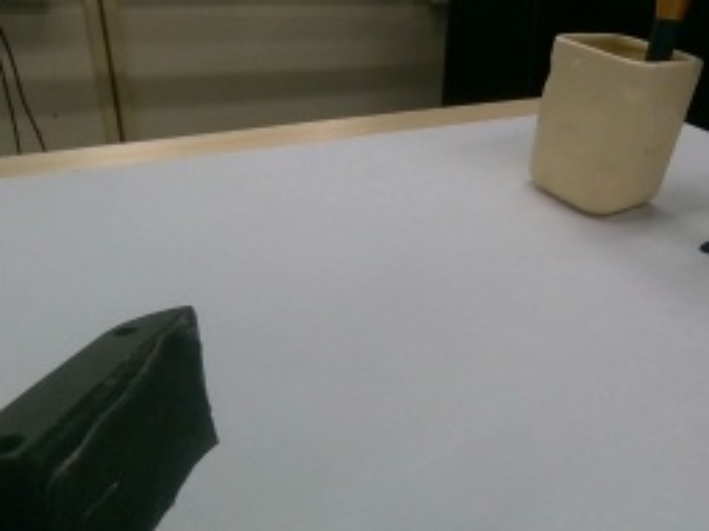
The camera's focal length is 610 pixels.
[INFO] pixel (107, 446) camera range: 7.0 cm
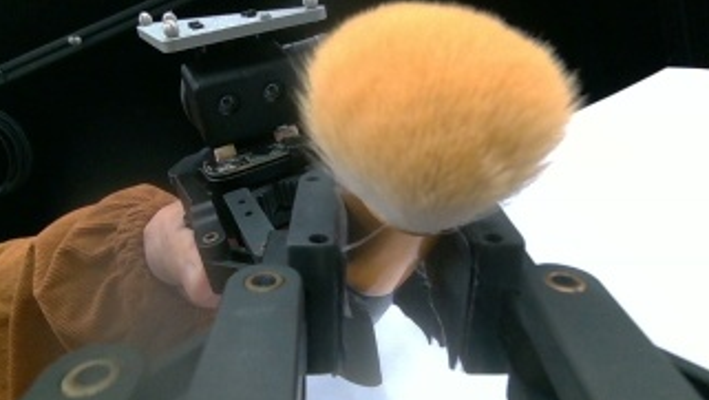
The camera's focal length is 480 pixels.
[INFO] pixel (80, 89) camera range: 97.4 cm
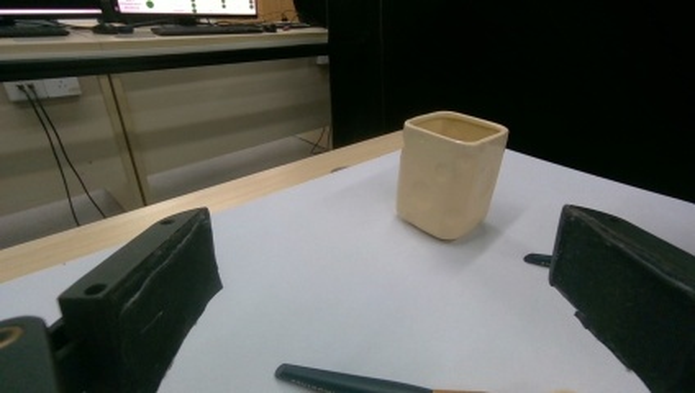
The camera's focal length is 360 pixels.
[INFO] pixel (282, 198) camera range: 42.7 cm
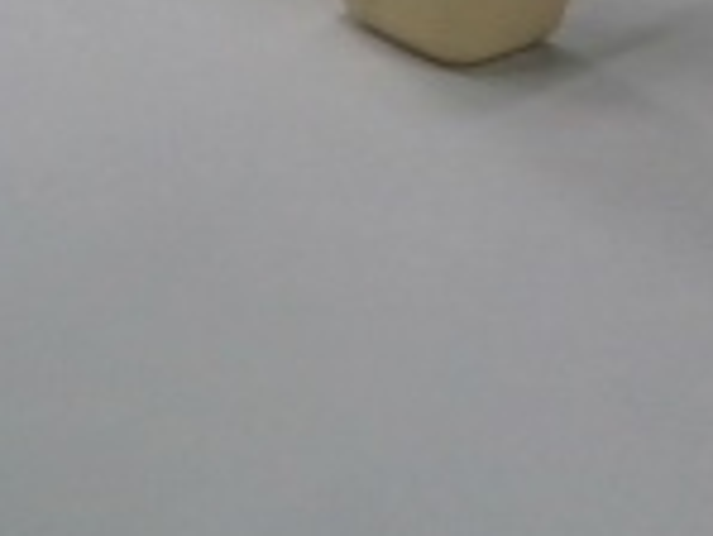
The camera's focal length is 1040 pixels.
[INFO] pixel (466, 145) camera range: 38.9 cm
